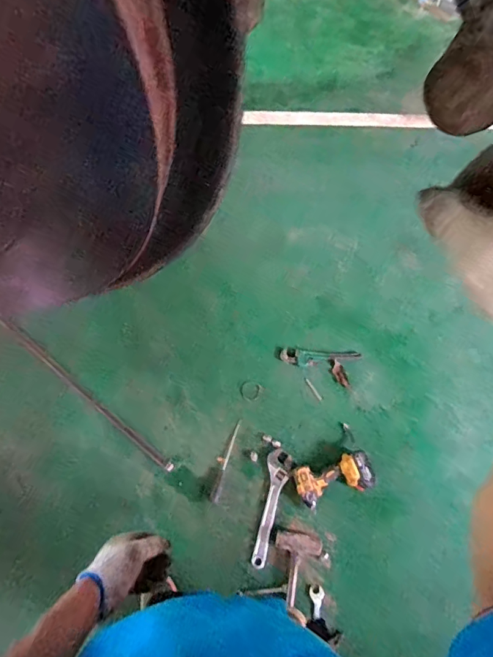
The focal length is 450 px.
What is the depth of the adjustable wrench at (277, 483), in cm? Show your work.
Edges: (282, 448), (262, 568)
Actual span parallel to the image plane ≈ 39.3 cm
Span in pixels = √((282 - 262)² + (568 - 448)²) = 122 px
Distance from the camera = focal length · actual span / span in pixels = 450 · 39.3 / 122 = 145.0 cm
